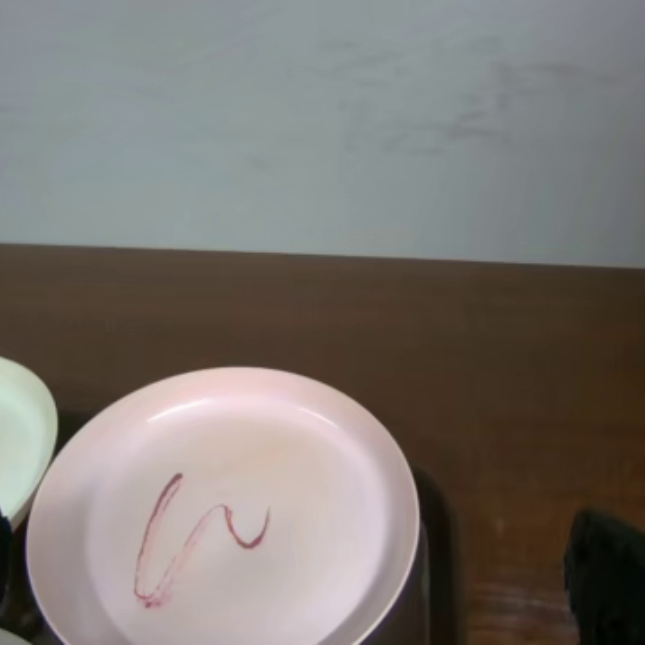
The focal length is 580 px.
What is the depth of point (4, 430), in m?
0.345
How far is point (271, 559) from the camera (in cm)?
27.6
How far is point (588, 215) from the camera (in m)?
0.590
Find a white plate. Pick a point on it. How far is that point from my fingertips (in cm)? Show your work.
Where the fingertips would meet: pixel (282, 534), depth ≈ 9.5 cm
White plate: pixel (226, 513), depth ≈ 29.9 cm
Forward = object depth - fingertip depth = 29.9 - 9.5 = 20.4 cm
Right of the fingertips ≈ -2.9 cm
Down from the fingertips ≈ 6.4 cm
Distance = √(forward² + right² + down²) = √(20.4² + (-2.9)² + 6.4²) = 21.6 cm
